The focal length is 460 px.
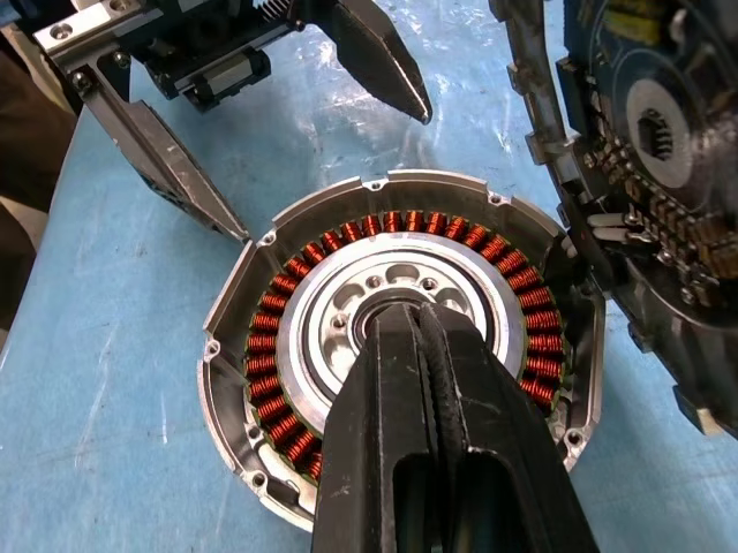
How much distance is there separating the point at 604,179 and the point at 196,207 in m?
0.114

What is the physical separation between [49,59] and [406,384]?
146 mm

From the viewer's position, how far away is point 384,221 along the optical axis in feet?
0.444

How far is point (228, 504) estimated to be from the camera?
0.123 meters

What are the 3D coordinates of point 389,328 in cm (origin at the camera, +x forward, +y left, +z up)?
(8.1, -0.4, -0.8)

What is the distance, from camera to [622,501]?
111 millimetres

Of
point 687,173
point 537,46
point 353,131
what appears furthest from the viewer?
point 353,131

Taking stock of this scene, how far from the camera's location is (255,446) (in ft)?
0.365

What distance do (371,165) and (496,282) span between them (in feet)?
0.286

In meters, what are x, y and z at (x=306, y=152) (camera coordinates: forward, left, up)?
(0.192, 0.025, 0.055)

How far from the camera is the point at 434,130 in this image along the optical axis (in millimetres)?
189

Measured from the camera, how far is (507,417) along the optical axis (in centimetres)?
6.2

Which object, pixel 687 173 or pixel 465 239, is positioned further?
pixel 465 239

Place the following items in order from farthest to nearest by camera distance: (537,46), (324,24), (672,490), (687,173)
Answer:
(324,24) > (672,490) > (537,46) > (687,173)

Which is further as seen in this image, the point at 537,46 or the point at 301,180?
the point at 301,180

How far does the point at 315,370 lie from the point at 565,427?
0.192ft

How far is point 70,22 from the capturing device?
135mm

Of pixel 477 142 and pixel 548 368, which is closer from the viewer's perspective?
pixel 548 368

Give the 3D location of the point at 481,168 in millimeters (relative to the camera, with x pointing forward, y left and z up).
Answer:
(174, -44, 43)

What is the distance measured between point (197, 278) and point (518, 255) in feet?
0.358

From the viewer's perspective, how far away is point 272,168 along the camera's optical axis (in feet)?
0.622

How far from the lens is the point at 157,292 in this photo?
0.536ft

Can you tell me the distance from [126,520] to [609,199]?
0.145m
